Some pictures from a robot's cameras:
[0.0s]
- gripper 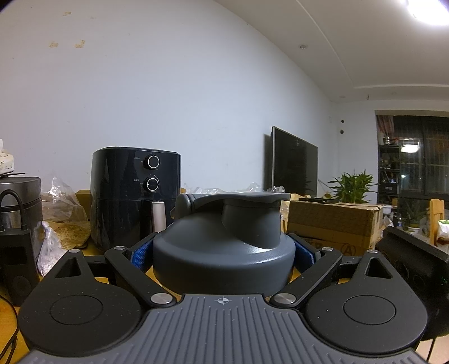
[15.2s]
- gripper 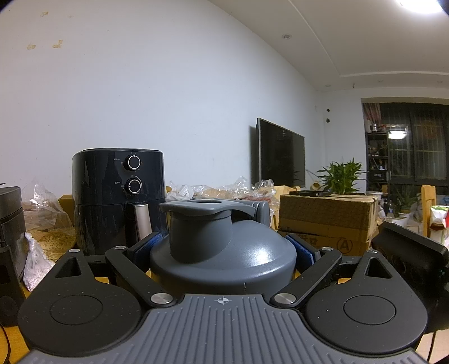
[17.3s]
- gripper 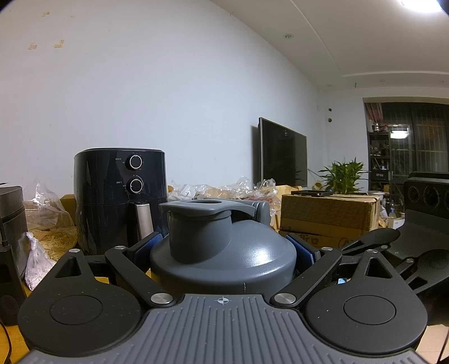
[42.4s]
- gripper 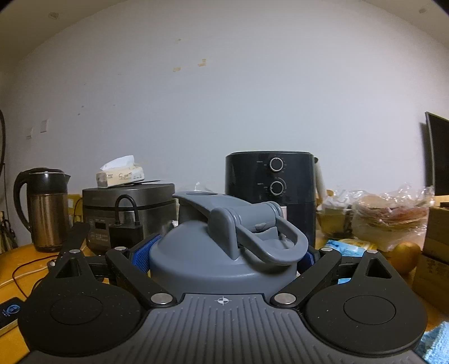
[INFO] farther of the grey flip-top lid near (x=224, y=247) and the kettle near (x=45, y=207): The kettle.
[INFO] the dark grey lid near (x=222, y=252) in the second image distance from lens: 0.090m.
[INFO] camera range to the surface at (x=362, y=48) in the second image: 1.567m.
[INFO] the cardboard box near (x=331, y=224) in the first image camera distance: 0.439m.
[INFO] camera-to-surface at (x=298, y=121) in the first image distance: 2.016m.
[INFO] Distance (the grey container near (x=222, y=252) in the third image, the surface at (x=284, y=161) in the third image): 1.821m.
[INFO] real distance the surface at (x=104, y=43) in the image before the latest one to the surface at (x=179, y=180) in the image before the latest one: 0.859m.
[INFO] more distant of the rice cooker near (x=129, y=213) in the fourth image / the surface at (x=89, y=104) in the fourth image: The surface at (x=89, y=104) in the fourth image.
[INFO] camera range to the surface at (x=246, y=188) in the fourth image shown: 0.524m.
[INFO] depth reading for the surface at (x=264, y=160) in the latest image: 0.504m.
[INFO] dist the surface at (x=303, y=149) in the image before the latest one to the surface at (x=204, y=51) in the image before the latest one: 1.424m.
